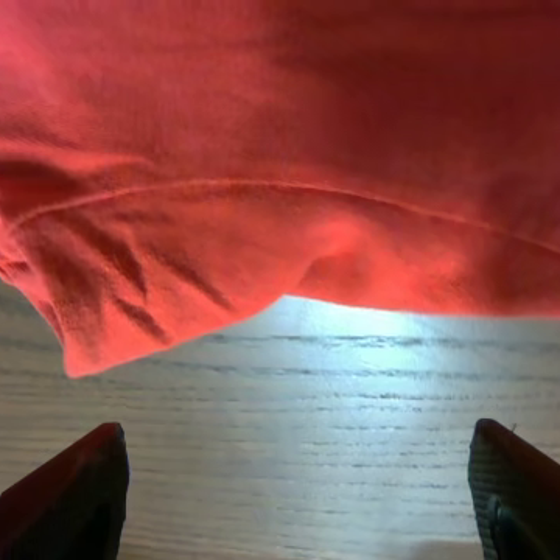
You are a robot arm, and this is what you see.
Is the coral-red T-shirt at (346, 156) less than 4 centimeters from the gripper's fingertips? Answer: No
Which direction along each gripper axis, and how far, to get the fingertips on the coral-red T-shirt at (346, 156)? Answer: Right: 1.0 centimeters; up: 5.0 centimeters; forward: 3.5 centimeters
